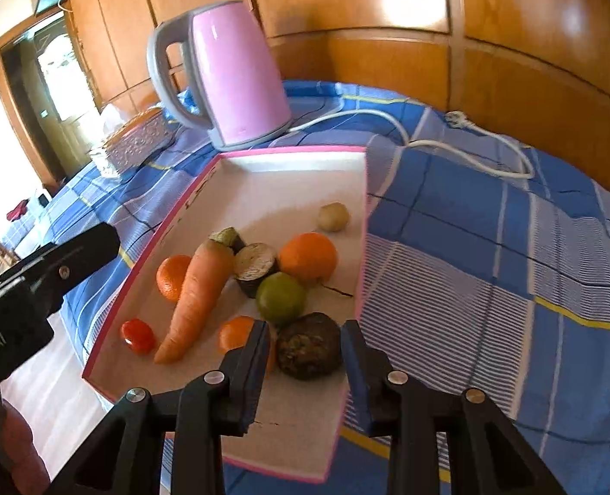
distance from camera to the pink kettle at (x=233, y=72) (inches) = 11.8
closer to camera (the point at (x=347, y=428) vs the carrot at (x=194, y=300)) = point at (x=347, y=428)
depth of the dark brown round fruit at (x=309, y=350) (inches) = 5.6
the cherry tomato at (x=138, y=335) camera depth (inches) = 6.5
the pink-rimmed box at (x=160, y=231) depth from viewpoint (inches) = 9.1
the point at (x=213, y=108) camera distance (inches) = 13.1
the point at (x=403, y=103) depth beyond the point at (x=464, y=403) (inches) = 12.8
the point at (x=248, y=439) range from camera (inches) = 5.0
